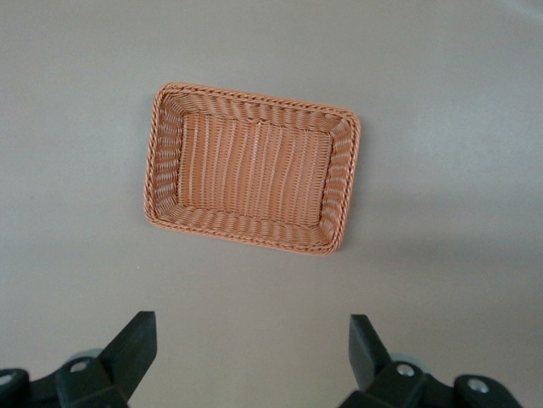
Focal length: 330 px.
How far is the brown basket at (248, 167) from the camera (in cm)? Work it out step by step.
Physical span ≈ 34.7 cm
Edge pixels: (148, 153), (352, 184)
Apparent span = sqrt((352 - 148)^2 + (184 - 153)^2) = 206 px
Distance = focal length * physical span / apparent span = 330 * 34.7 / 206 = 55.6 cm
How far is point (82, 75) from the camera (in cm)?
60.6
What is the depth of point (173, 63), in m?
0.593
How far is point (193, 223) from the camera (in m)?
0.584
